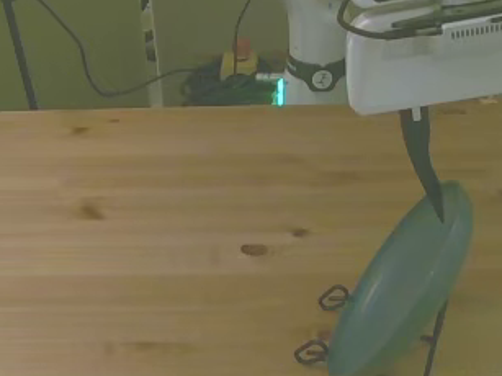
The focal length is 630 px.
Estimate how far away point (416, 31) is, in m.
0.453
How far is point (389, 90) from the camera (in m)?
0.466
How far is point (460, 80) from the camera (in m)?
0.456
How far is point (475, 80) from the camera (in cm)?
45.5
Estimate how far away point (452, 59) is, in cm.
45.3
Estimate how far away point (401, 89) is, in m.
0.464
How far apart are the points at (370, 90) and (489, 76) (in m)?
0.084
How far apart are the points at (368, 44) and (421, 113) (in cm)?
6.8
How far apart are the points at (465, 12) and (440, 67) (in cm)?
4.3
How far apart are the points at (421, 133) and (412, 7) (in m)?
0.097
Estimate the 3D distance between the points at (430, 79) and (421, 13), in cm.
5.0
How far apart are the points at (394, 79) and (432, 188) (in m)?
0.095
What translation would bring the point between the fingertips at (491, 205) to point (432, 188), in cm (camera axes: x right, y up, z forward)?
-4.9, 1.3, -0.9
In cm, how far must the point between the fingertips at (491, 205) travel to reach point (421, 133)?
8.7
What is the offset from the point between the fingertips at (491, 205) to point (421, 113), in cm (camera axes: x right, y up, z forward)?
-6.4, 7.1, -2.6
